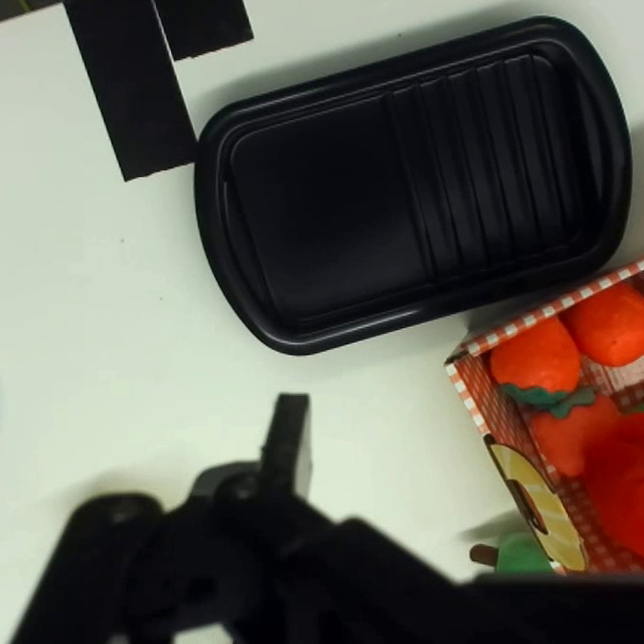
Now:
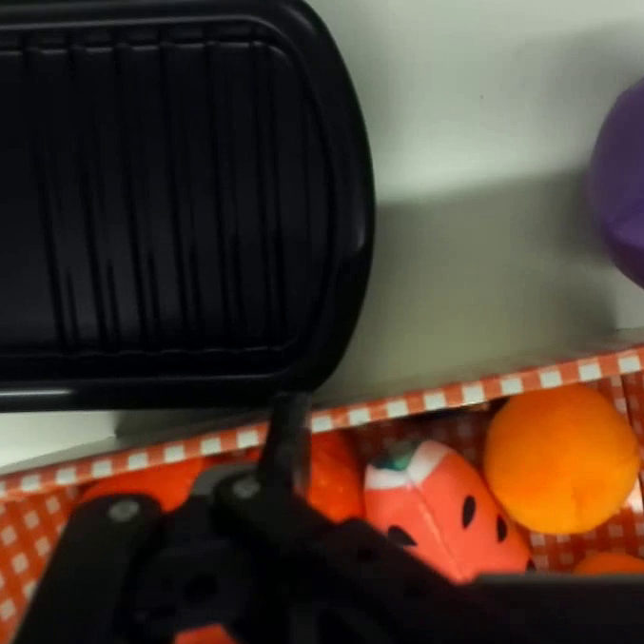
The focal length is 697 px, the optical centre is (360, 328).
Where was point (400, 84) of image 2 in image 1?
[616, 59]
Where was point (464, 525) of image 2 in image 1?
out of view
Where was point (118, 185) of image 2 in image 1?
[451, 165]
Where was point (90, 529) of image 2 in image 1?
on the gripper
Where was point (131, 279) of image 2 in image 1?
[467, 223]
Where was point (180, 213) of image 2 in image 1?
[492, 173]
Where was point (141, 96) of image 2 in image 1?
[459, 105]
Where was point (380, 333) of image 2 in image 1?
[627, 220]
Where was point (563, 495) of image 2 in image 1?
out of view
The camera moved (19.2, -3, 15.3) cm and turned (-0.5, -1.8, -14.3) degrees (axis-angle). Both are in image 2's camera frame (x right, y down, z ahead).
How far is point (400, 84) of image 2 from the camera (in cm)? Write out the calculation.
Match in image 1: (616, 59)
Lens distortion: small
Corrected for the turn = (616, 59) rotated by (0.5, 1.8, 14.3) degrees = (702, 124)
Shift in x = 702 - 400 = 302 px
Pixels from centre = 702 - 360 = 342 px
Depth = (focal length * move right - pixels from centre * move ahead) / shift = (697 * 19.2 - 342 * 15.3) / 302 = (13382.4 - 5232.6) / 302 = 8149.8 / 302 = 27.0 cm
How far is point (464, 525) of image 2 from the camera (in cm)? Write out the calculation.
Match in image 1: out of view, so can't triangulate
Depth ≈ 25.3 cm
